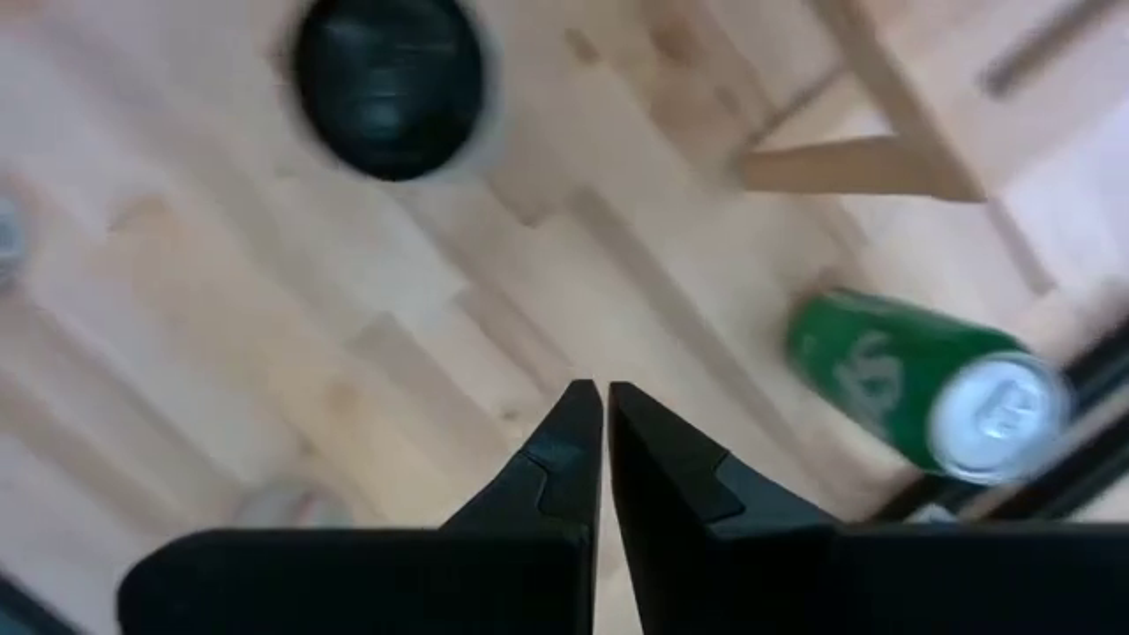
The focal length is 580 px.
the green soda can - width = 0.061 m.
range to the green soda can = 0.226 m.
